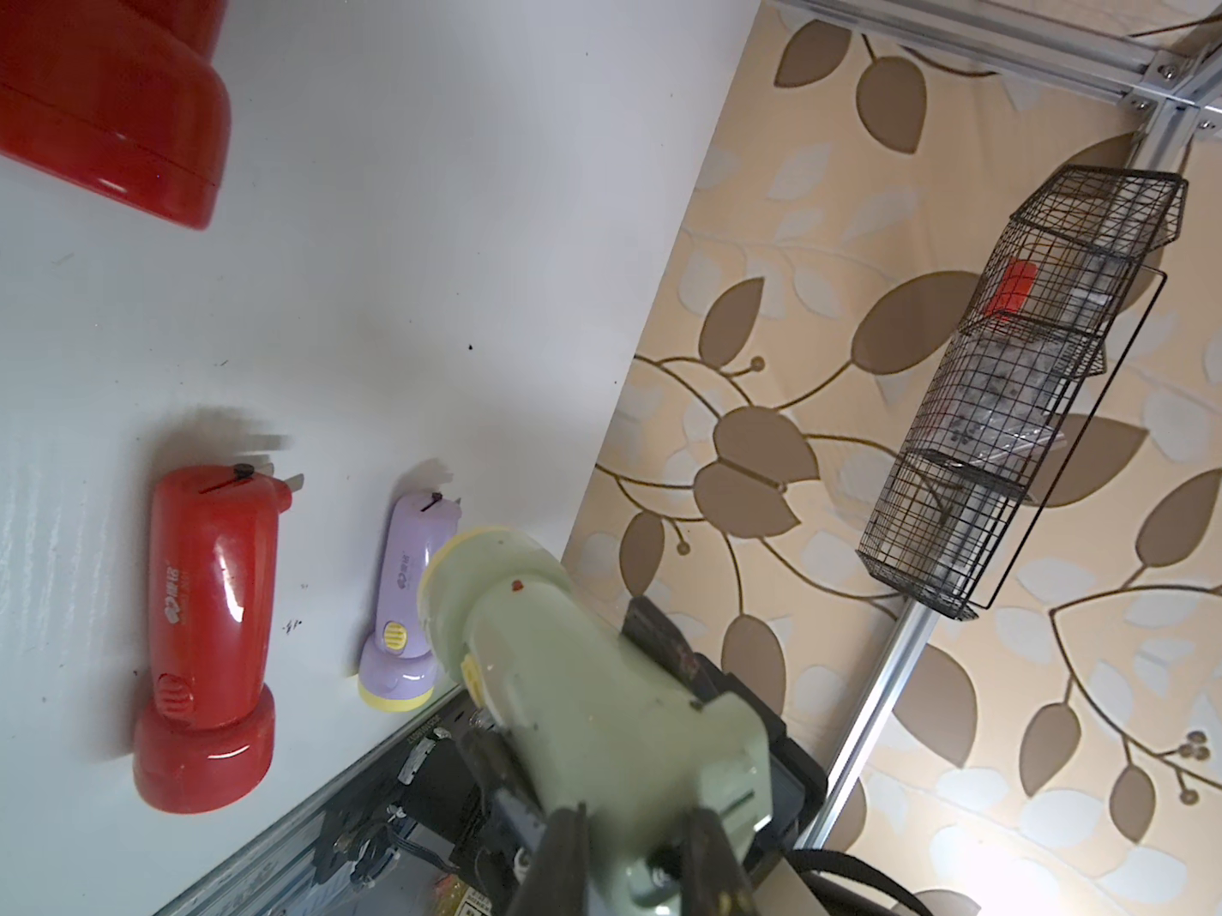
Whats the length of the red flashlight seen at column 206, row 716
approx. 12.3 cm
